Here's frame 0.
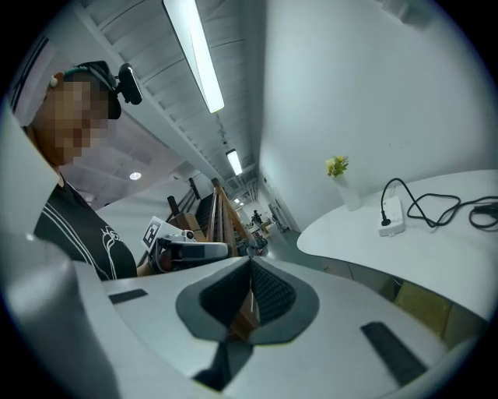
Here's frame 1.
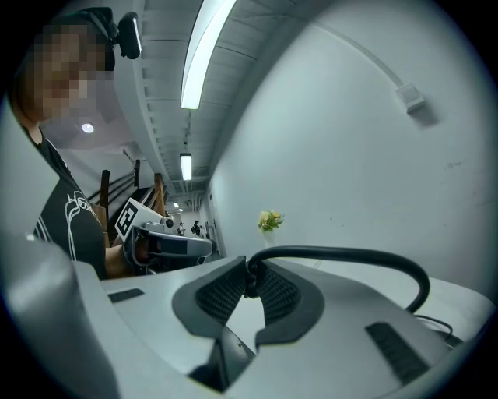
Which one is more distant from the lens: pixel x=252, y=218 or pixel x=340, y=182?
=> pixel x=252, y=218
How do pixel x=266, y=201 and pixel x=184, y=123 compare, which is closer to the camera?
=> pixel x=266, y=201
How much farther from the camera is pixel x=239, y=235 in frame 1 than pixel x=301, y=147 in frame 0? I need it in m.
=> 0.50
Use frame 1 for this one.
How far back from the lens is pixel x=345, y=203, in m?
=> 0.46
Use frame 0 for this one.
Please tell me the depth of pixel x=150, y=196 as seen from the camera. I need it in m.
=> 2.30
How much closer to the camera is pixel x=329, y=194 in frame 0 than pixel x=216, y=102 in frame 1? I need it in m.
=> 0.21
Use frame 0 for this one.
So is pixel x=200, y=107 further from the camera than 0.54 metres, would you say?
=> Yes
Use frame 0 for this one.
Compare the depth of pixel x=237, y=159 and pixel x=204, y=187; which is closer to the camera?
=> pixel x=237, y=159
